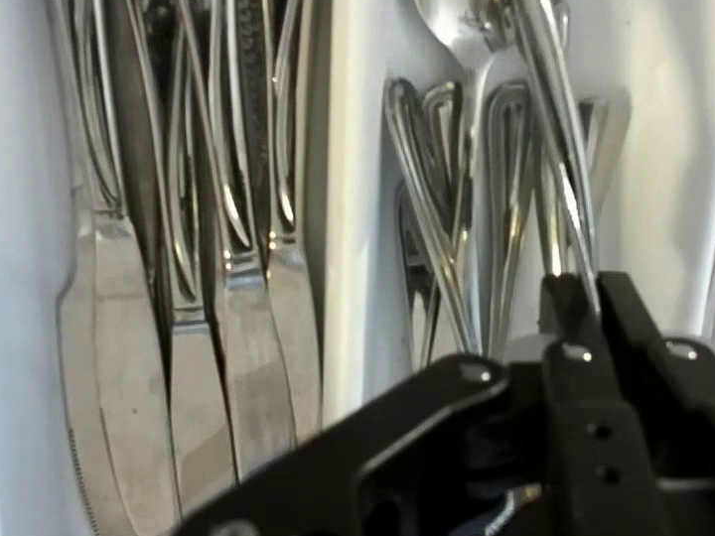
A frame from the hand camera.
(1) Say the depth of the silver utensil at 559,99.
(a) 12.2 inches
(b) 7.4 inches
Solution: (b)
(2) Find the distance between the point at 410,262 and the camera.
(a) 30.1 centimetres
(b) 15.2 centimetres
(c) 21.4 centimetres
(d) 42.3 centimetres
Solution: (c)
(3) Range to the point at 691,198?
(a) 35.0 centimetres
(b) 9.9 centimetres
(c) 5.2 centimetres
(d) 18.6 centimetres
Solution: (d)
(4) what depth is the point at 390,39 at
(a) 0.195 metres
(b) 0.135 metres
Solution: (a)
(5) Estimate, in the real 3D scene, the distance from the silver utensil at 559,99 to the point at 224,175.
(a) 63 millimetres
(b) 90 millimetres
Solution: (b)
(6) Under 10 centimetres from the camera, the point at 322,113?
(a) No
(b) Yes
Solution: (a)
